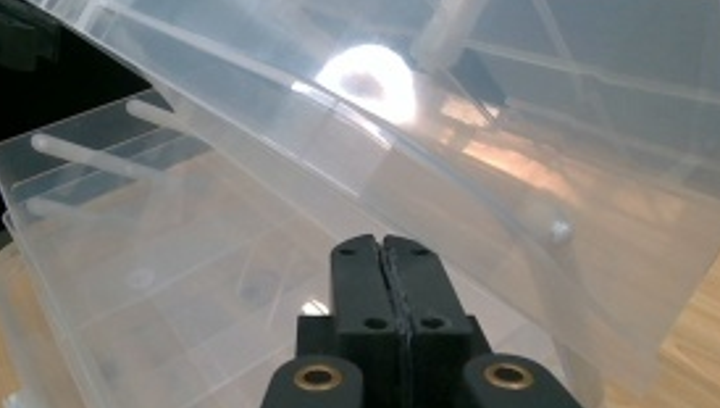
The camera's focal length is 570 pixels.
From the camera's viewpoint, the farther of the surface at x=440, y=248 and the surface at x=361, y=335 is the surface at x=440, y=248.
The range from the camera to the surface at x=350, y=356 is 7.8 cm.
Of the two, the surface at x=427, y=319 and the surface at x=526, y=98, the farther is the surface at x=526, y=98.
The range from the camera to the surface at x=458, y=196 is 11.2 cm.
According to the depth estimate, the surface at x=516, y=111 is 12.8 cm from the camera.
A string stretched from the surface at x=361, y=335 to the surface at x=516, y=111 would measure 7.1 cm.
